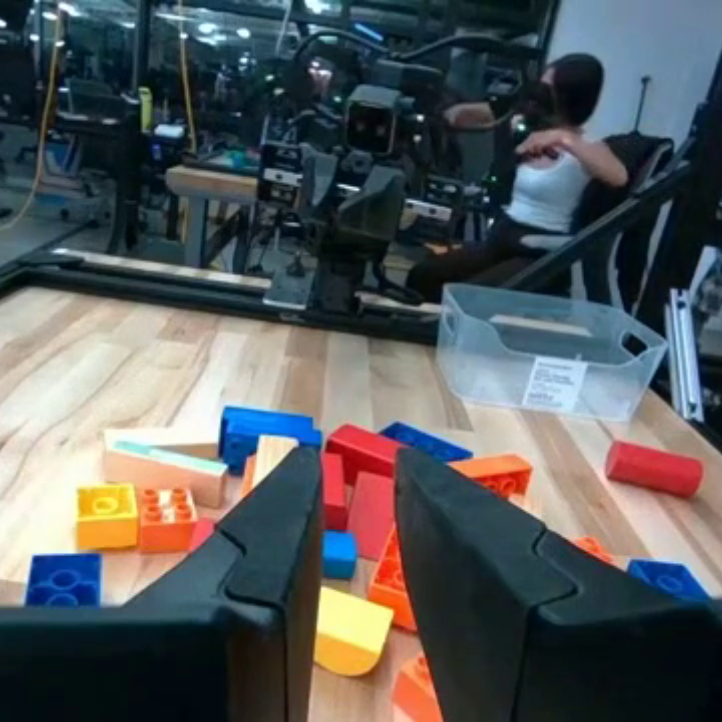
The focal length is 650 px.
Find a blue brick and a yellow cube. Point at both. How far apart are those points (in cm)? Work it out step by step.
Blue brick: at (339, 540), depth ≈ 31.6 cm
Yellow cube: at (103, 502), depth ≈ 31.9 cm
Gap across the image ≈ 11.8 cm
Depth gap = 31.9 - 31.6 = 0.3 cm
Straight-line distance = sqrt(gap across the image^2 + depth gap^2) = sqrt(11.8^2 + 0.3^2) = 11.8 cm
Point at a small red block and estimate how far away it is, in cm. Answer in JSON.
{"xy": [656, 470], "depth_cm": 41.4}
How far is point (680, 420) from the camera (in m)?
0.512
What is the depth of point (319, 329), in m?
0.584
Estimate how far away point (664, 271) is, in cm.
70.6
